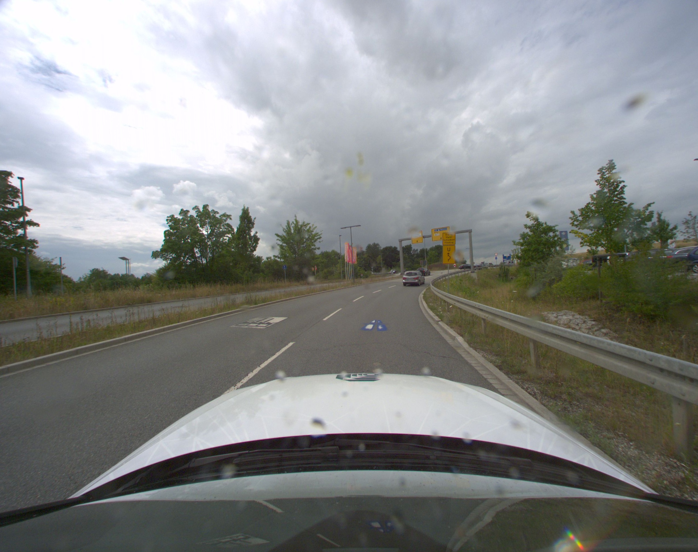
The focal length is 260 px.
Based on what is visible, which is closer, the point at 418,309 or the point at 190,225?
the point at 418,309

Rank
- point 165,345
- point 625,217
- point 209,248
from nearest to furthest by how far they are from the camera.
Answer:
point 165,345, point 625,217, point 209,248

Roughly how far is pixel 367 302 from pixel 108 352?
1080 centimetres

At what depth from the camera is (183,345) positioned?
5.69m

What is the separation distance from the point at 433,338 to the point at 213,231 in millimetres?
25632

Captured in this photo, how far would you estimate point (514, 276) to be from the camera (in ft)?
160

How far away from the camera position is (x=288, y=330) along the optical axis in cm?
734

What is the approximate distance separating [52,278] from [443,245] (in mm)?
28781

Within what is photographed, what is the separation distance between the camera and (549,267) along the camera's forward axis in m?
16.4

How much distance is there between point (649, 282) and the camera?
8.36 metres

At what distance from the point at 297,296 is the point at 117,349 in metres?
11.6

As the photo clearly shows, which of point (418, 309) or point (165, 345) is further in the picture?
point (418, 309)

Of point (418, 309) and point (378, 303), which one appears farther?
point (378, 303)

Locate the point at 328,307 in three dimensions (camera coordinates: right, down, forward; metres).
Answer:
(-1.19, 1.53, 12.44)

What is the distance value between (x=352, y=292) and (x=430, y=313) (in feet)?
39.4

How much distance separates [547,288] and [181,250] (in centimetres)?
2856

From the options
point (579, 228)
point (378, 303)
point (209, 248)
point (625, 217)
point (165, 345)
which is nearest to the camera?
point (165, 345)

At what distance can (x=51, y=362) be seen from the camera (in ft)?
14.9

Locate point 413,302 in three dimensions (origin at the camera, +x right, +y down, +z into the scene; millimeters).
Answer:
(3230, 1475, 14160)

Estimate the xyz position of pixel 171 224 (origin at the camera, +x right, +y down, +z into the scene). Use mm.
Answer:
(-18816, -5051, 26901)

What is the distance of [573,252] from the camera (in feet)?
49.9

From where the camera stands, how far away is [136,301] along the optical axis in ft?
45.8

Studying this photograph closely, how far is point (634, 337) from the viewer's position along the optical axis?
7795mm
